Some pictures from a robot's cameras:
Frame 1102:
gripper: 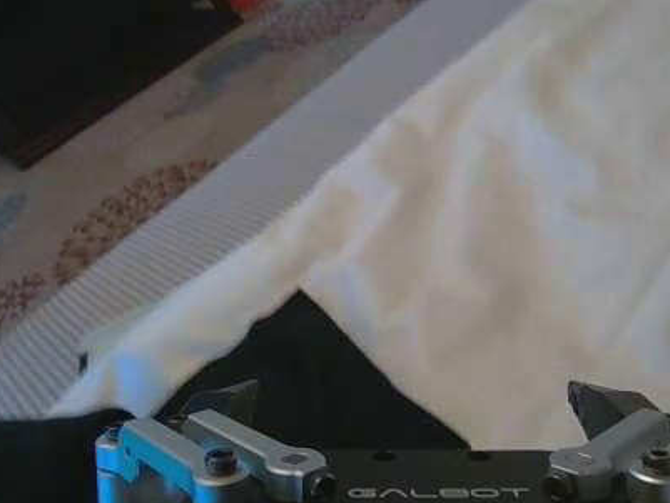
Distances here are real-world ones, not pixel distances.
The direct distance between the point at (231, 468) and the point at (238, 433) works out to 0.8 in.
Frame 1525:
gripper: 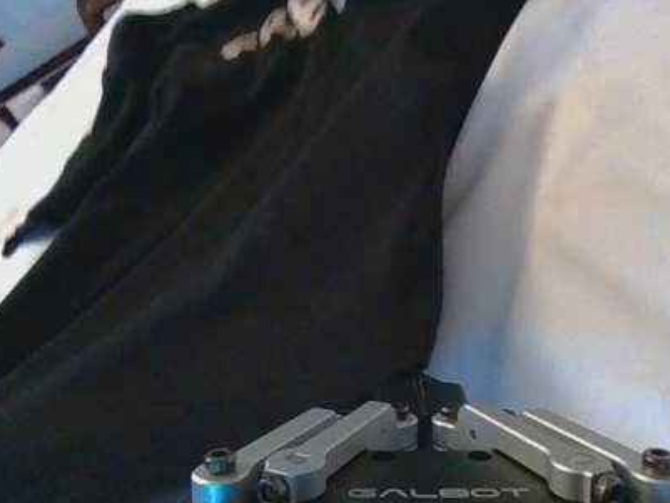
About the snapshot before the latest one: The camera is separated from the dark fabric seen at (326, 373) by 13.1 in.
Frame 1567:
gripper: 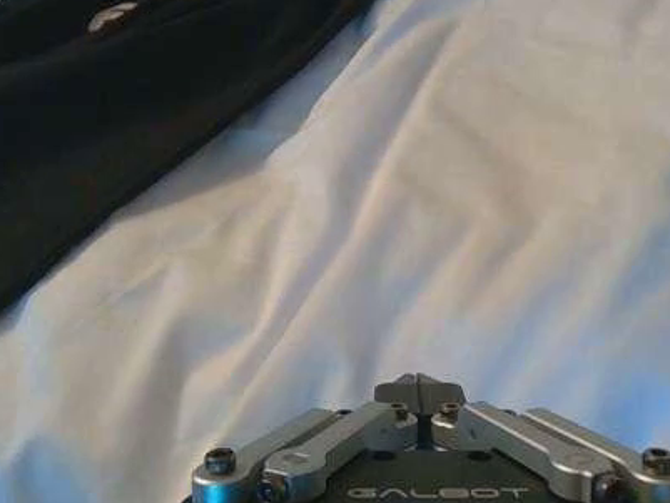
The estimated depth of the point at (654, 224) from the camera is 10.9 in.
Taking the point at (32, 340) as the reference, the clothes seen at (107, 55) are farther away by 4.3 in.
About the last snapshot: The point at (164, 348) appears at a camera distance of 12.0 in.
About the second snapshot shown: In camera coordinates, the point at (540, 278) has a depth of 9.7 in.
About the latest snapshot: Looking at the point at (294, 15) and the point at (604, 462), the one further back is the point at (294, 15).
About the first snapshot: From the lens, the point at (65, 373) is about 29.0 in away.
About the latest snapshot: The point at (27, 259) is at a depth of 14.1 in.
